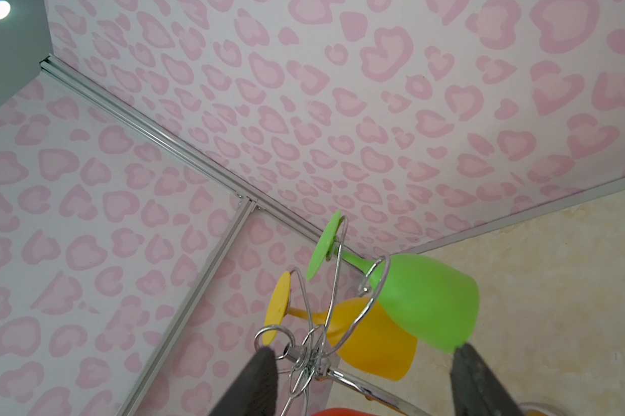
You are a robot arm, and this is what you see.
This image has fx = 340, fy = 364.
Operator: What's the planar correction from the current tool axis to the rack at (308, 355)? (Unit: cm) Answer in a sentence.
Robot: To center the rack at (308, 355) on the tool axis, the gripper moves 4.1cm left and 17.2cm down.
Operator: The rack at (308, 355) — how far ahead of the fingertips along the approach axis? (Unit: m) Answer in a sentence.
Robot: Only counting the approach direction, the rack at (308, 355) is forward of the fingertip plane by 0.130m.
